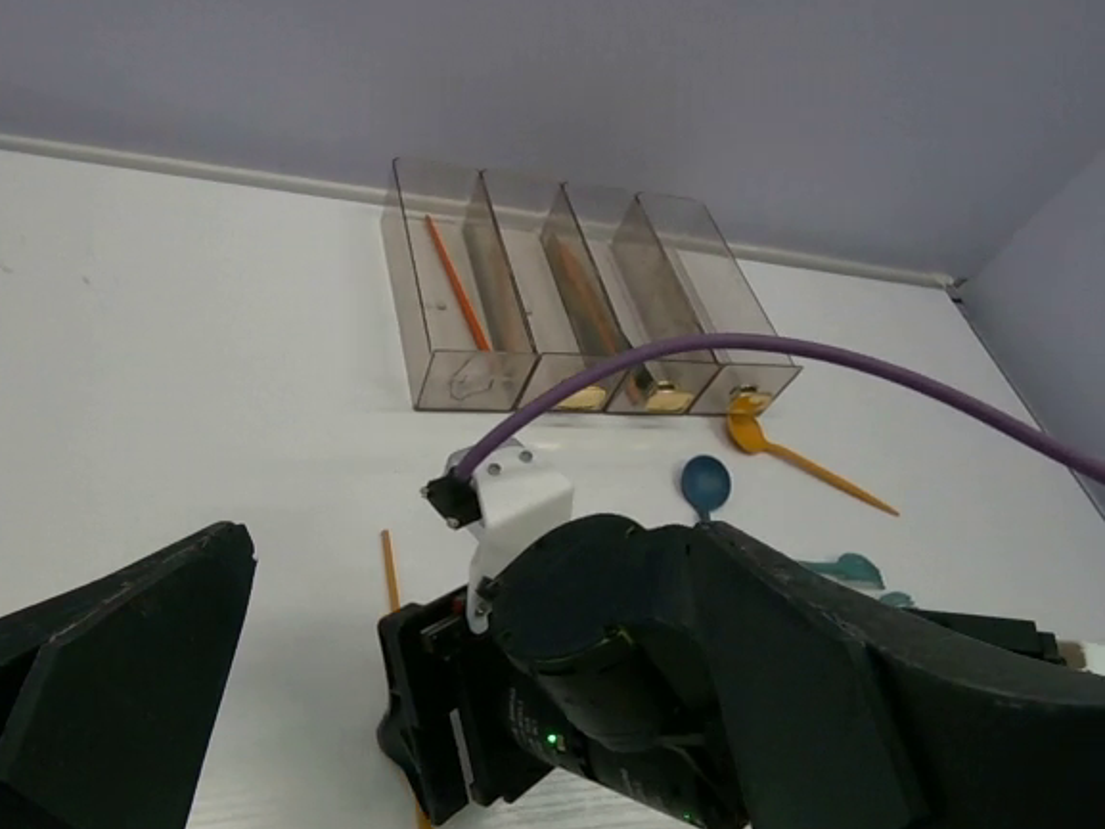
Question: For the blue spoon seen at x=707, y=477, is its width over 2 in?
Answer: No

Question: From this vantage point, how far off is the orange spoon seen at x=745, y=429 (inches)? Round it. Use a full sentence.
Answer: From the lens, the orange spoon seen at x=745, y=429 is about 24 in away.

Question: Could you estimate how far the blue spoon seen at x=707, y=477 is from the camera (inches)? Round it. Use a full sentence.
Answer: The distance from the camera to the blue spoon seen at x=707, y=477 is 23 in.

